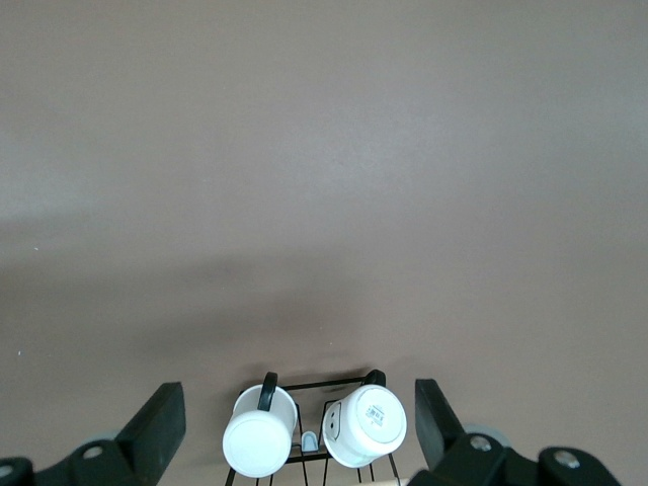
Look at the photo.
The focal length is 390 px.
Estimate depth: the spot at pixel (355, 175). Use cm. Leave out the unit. 60.6
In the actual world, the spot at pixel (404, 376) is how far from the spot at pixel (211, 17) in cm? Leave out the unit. 63.2
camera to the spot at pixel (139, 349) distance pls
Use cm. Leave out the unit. 63.0
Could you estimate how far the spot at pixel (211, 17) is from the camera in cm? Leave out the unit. 56.7
